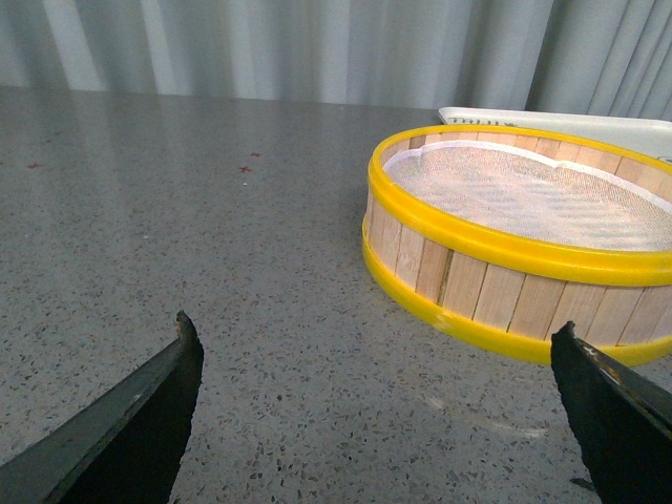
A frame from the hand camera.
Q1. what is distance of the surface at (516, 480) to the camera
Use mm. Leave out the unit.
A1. 162

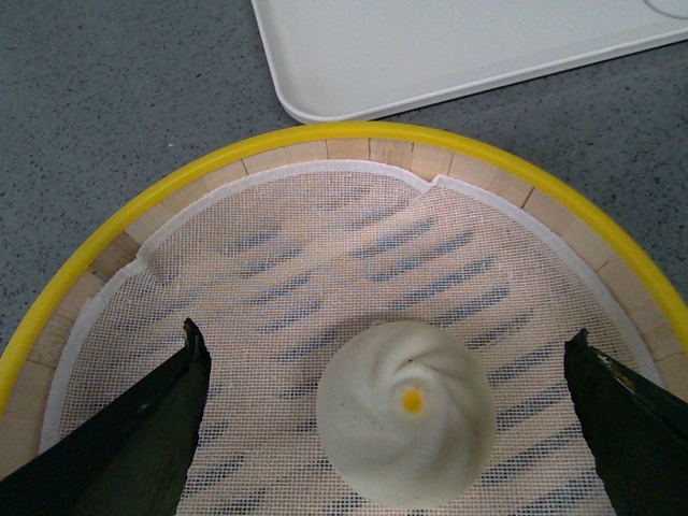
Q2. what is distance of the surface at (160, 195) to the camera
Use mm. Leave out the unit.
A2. 166

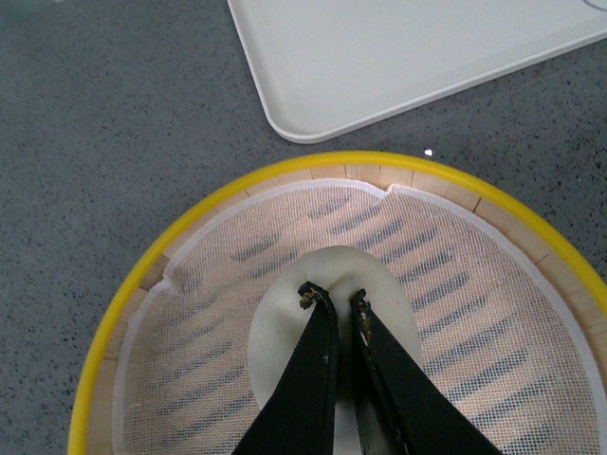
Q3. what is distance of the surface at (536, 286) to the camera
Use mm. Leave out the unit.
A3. 170

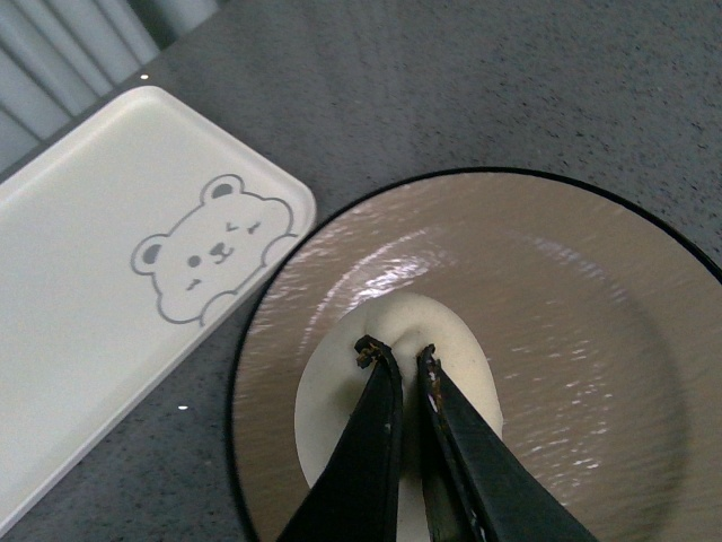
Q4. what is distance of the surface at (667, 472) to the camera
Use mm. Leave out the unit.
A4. 170

